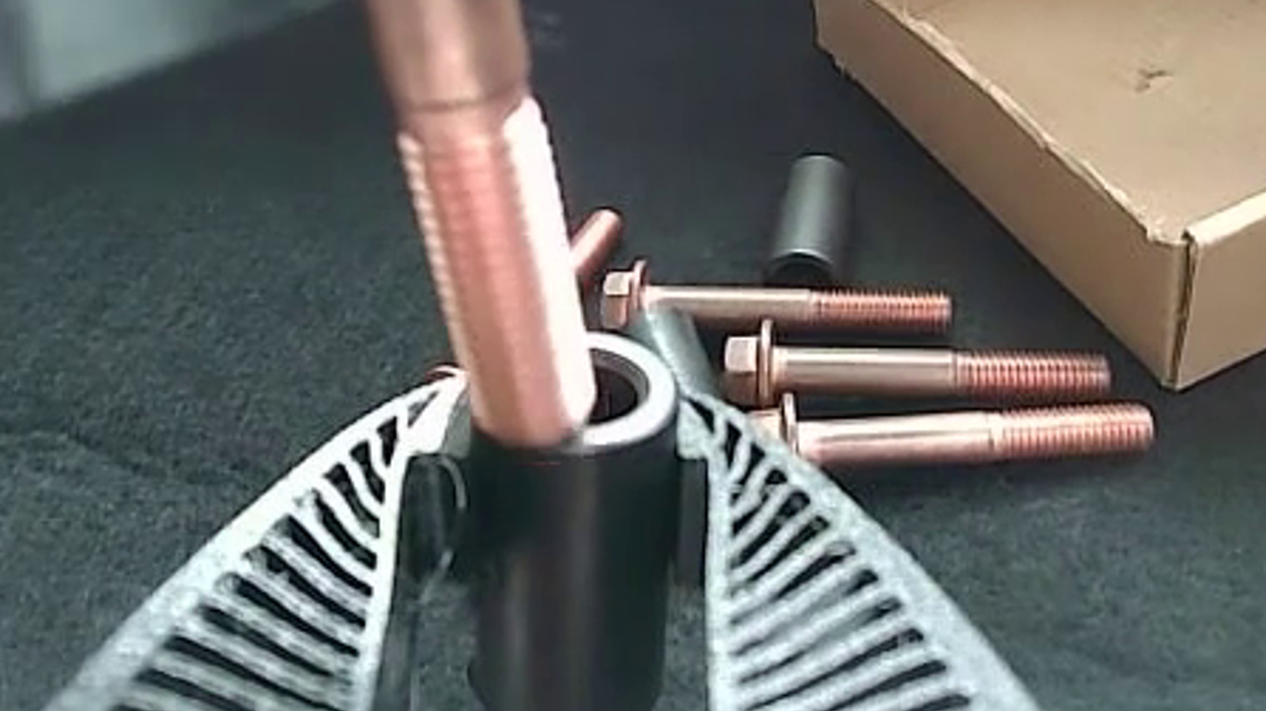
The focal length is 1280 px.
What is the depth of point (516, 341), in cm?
11.3
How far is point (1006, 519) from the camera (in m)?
0.245
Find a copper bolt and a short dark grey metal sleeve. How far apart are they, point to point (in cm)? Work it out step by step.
Copper bolt: at (723, 307), depth ≈ 27.7 cm
Short dark grey metal sleeve: at (811, 247), depth ≈ 28.7 cm
Difference in the image plane ≈ 2.4 cm
Depth difference = 28.7 - 27.7 = 1.0 cm
Total distance = √(difference in the image plane² + depth difference²) = √(2.4² + 1.0²) = 2.6 cm
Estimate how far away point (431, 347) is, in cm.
30.7
